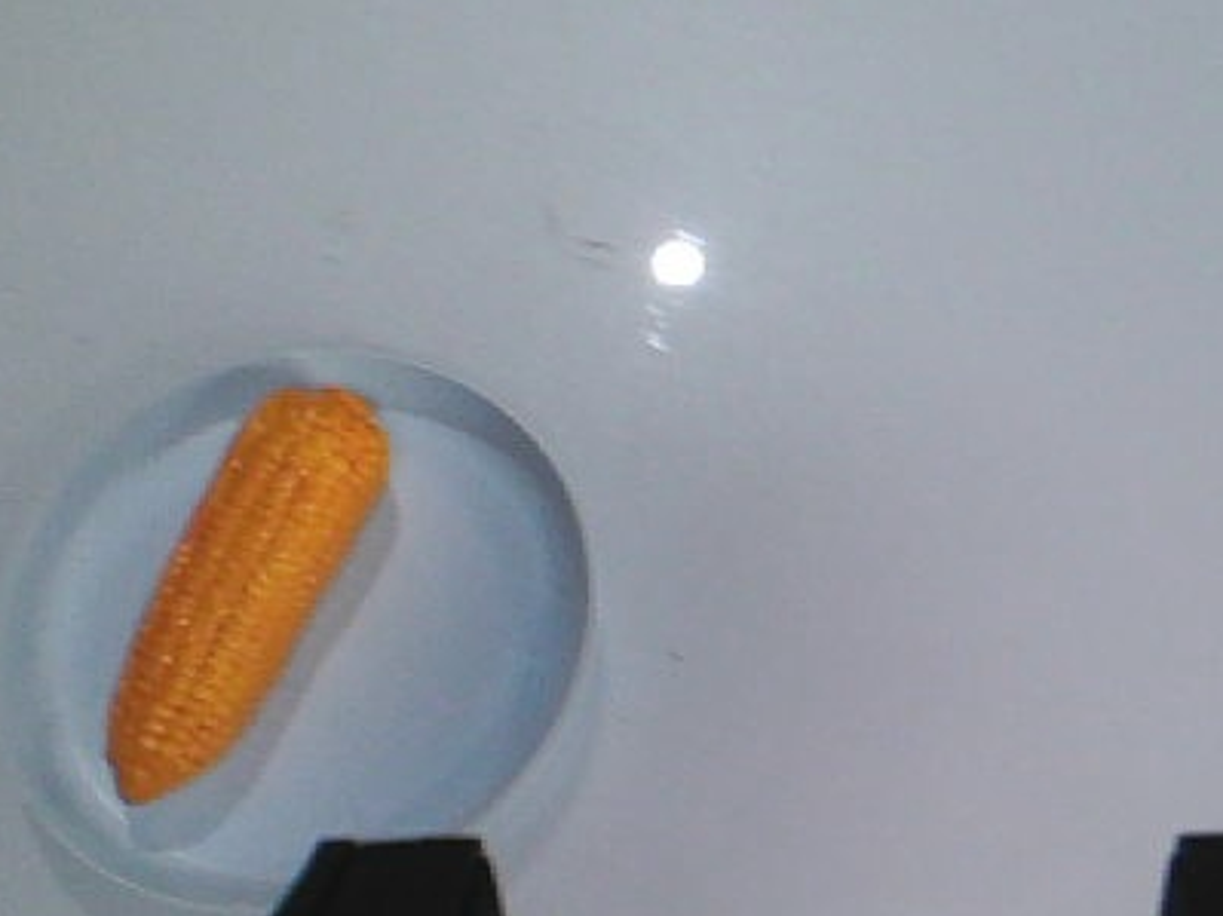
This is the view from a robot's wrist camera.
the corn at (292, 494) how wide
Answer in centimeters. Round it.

4 cm wide.

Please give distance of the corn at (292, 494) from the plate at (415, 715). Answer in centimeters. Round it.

It's about 8 cm.

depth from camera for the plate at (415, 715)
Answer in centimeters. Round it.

It's about 48 cm away.

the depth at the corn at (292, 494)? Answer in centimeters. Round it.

46 cm or so.

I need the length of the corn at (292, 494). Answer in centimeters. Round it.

close to 14 cm

